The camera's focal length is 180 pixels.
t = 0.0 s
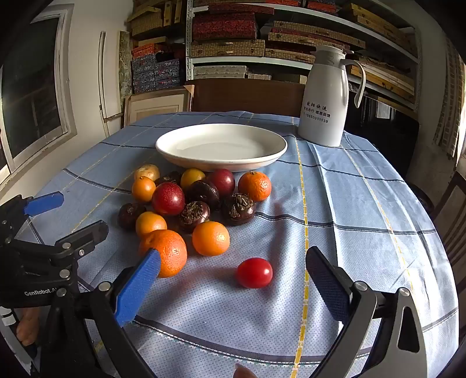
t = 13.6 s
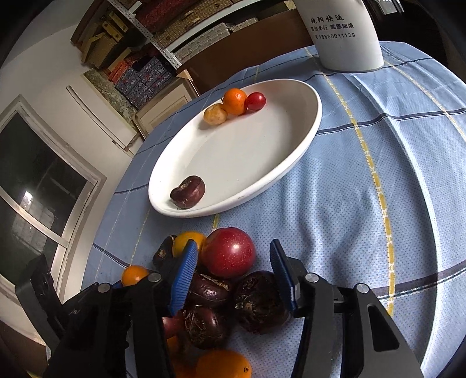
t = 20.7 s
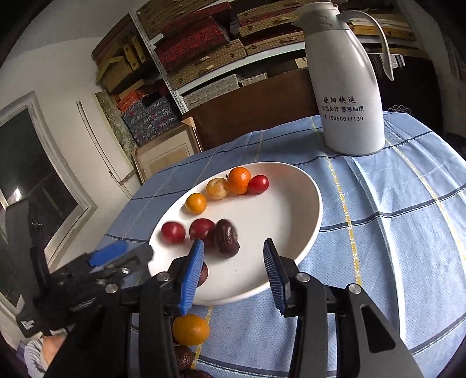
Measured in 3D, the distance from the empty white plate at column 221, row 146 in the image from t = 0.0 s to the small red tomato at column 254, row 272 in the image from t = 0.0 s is 0.308 metres.
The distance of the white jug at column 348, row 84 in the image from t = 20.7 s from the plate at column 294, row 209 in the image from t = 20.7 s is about 0.225 metres.
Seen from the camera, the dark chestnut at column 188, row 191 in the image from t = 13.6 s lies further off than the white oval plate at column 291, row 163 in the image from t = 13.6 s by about 0.059 metres.
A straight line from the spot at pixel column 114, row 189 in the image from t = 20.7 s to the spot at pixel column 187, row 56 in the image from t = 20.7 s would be 1.113 metres long.
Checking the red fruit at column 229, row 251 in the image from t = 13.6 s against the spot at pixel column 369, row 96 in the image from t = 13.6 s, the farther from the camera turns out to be the spot at pixel column 369, row 96 in the image from t = 13.6 s.
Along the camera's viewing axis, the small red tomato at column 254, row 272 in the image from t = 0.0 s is 0.140 metres out.
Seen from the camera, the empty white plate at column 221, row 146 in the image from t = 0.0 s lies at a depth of 0.387 metres.
